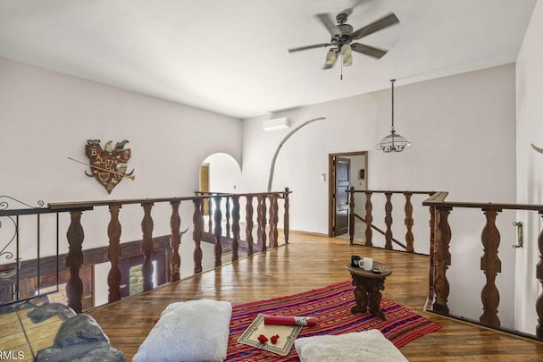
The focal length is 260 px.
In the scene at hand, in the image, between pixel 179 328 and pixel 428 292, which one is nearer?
pixel 179 328

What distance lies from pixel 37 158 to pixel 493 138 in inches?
275

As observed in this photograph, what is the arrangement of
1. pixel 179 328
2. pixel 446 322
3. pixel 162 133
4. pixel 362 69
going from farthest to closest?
pixel 162 133, pixel 362 69, pixel 446 322, pixel 179 328

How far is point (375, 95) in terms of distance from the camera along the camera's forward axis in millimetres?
5162

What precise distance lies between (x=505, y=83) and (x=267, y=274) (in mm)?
4481

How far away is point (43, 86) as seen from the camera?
4063 millimetres

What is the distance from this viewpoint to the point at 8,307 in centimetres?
186

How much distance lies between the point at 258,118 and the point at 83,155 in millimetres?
4149

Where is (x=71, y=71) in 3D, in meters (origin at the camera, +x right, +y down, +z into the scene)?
(-3.23, -1.77, 4.21)

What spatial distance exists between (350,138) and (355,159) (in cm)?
317

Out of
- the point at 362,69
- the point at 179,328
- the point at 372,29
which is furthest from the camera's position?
the point at 362,69

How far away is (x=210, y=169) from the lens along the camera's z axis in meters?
8.86

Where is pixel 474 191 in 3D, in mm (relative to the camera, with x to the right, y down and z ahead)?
(3239, 172, 4147)

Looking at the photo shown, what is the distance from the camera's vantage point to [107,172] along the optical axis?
475 cm

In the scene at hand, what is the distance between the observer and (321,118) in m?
5.95

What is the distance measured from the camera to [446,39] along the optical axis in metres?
3.24

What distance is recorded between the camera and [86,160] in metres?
4.55

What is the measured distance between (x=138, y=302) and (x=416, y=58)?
460cm

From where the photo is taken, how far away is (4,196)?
3683 millimetres

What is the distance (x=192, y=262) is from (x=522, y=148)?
20.8ft

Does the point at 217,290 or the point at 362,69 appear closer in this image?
the point at 217,290

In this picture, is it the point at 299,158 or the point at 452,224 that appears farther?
the point at 299,158

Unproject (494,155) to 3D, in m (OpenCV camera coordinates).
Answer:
(3.43, -0.38, 4.01)
